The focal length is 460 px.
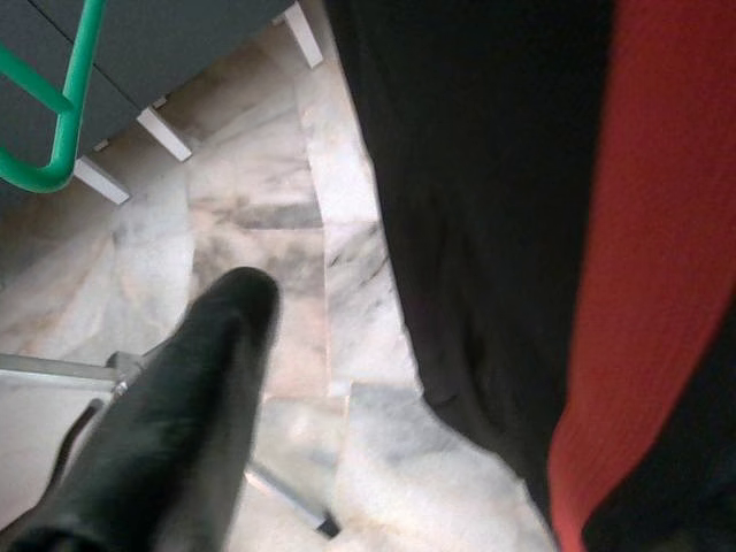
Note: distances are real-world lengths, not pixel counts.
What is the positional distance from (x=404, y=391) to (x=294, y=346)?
0.23 meters

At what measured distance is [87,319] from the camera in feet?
3.40

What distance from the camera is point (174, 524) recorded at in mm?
66

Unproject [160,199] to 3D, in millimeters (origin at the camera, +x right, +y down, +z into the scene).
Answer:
(-500, -195, 1119)

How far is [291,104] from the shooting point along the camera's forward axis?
3.679ft

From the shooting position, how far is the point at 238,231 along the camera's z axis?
1015 mm

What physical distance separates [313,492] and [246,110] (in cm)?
89.3

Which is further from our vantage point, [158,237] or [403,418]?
[158,237]

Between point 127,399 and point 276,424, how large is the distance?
0.79 m

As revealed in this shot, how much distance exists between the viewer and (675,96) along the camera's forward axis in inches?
3.01

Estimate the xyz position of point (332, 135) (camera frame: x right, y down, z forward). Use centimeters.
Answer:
(-7.8, -32.7, 104.6)

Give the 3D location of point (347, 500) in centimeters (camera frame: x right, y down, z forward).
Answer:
(-3.1, 35.0, 73.7)

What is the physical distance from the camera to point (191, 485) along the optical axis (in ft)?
0.23

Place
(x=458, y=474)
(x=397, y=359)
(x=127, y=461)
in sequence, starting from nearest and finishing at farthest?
(x=127, y=461) → (x=458, y=474) → (x=397, y=359)

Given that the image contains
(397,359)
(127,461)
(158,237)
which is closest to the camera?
(127,461)

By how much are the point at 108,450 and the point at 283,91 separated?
1200 mm

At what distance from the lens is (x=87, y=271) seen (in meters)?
1.09

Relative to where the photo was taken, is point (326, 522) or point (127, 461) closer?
point (127, 461)

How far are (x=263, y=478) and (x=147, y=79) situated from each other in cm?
76.3

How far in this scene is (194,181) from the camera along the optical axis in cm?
111.1

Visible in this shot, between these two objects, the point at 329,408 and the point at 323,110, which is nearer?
the point at 329,408

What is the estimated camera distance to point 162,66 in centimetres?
89.0

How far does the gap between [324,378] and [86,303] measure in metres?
0.62
